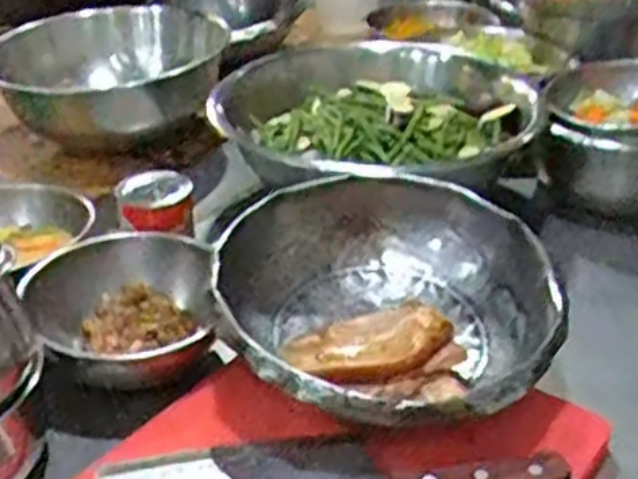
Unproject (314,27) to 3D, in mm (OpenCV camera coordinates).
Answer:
(-9, -394, 1663)

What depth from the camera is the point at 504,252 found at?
2.584 ft

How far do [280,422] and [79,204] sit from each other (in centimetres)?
38.8

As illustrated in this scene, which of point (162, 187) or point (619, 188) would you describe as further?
point (619, 188)

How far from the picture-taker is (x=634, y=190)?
3.704 ft

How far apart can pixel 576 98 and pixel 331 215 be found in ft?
1.44

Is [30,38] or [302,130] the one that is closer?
[302,130]

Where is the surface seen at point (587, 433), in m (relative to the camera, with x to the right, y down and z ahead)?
(0.210, 0.152, 0.697)

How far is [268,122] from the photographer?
1041 millimetres

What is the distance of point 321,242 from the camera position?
32.65 inches

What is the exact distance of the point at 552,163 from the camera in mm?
1140

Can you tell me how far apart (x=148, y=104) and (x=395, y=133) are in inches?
14.88

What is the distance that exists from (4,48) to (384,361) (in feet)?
2.55

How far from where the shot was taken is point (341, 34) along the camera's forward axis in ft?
5.22

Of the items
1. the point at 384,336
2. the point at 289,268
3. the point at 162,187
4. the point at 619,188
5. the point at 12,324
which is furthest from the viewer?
the point at 619,188

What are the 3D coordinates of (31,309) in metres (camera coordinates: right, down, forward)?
(-0.275, 0.067, 0.859)

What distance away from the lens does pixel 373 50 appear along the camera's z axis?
42.38 inches

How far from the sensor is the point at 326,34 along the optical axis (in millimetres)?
1636

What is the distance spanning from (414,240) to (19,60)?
67.8cm

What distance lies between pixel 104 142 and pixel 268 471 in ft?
2.16

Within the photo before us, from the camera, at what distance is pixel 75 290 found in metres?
0.86

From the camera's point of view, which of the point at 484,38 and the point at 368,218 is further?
the point at 484,38

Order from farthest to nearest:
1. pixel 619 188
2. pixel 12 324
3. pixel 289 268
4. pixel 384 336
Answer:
pixel 619 188 > pixel 289 268 > pixel 384 336 > pixel 12 324
